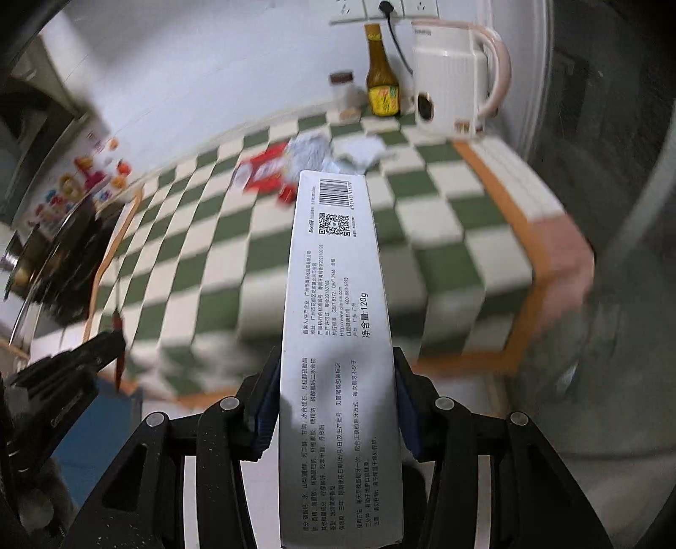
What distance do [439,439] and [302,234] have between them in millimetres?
113

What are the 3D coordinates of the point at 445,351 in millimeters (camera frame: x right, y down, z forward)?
(172, 101, 382)

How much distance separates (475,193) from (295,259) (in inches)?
13.83

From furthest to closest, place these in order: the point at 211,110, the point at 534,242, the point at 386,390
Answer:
the point at 211,110 > the point at 534,242 > the point at 386,390

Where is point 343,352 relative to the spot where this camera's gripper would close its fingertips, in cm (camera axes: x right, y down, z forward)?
(0.1, -1.1, -2.8)

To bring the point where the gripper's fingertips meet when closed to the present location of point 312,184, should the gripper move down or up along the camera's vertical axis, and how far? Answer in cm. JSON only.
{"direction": "up", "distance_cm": 10.2}

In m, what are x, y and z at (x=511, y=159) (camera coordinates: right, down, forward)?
(0.342, -0.253, 0.382)

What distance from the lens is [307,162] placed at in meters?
0.454

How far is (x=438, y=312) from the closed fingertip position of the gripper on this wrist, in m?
0.204

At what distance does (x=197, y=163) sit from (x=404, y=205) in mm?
595

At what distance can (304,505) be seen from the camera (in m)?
0.066

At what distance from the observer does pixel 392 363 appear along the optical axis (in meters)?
0.101

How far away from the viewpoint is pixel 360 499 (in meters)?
0.069

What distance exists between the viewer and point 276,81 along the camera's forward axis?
48.0 centimetres

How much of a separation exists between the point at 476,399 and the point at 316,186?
105.1 cm

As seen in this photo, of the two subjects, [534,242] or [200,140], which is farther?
[200,140]

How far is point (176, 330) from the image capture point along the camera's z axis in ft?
1.074

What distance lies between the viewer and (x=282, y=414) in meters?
0.085

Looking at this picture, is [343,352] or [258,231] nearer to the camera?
[343,352]

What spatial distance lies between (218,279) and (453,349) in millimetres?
376

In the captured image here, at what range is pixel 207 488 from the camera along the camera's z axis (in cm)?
4.1

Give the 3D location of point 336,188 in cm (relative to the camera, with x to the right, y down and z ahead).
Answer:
(-0.1, -6.3, 15.5)

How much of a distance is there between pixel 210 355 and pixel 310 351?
27.2 centimetres

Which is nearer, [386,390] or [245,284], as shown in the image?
[386,390]

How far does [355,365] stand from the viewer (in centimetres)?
9.9

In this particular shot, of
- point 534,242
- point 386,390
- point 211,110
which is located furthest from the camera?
point 211,110

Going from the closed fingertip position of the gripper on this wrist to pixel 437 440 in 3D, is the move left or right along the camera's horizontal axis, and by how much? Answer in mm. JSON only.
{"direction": "right", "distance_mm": 29}
